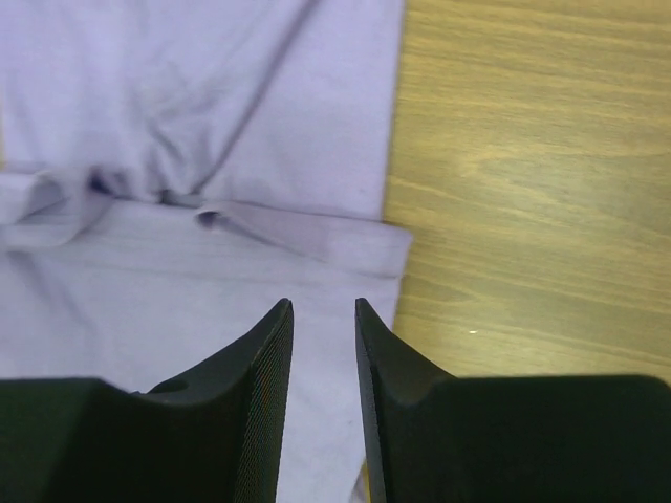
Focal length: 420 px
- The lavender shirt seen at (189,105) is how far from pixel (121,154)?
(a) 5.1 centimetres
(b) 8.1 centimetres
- a
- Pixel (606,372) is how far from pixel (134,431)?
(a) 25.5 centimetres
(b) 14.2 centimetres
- a
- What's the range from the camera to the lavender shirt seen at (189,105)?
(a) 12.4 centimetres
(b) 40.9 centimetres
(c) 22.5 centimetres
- c
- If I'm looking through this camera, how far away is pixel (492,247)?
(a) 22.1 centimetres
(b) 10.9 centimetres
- a
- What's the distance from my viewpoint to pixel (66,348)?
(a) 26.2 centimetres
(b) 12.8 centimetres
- a
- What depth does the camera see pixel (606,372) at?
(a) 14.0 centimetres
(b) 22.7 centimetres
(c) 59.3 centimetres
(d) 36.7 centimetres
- b
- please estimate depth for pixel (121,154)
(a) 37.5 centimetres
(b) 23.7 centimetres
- b
